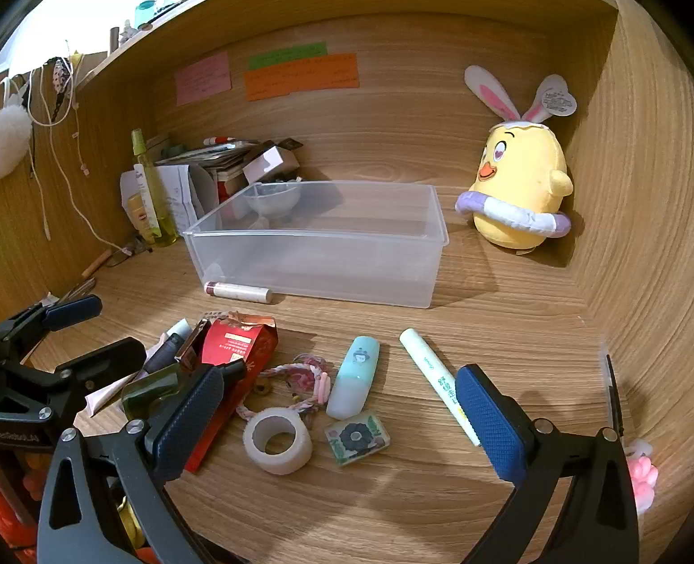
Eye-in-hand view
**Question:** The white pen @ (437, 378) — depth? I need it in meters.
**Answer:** 0.18 metres

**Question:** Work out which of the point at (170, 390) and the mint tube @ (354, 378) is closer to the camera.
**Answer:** the point at (170, 390)

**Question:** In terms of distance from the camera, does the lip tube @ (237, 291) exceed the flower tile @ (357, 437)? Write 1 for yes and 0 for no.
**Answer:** 1

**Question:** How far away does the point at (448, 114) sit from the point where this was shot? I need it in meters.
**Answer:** 0.36 metres

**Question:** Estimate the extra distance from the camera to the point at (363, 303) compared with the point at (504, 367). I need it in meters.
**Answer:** 0.08 metres

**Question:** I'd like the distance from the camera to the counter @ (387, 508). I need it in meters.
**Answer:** 0.12 metres

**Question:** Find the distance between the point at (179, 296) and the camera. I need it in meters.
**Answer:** 0.29 metres

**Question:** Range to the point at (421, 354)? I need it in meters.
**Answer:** 0.19 metres

